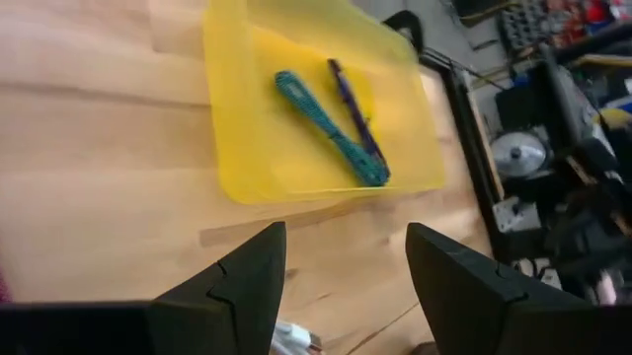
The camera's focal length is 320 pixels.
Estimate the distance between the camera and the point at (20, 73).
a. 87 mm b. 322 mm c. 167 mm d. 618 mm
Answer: c
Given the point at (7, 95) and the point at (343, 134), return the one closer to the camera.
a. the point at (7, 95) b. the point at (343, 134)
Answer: a
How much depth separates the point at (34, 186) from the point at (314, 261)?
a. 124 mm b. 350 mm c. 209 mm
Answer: a
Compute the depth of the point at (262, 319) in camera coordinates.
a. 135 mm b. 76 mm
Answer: b
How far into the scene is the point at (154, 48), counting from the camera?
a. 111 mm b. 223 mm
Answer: b
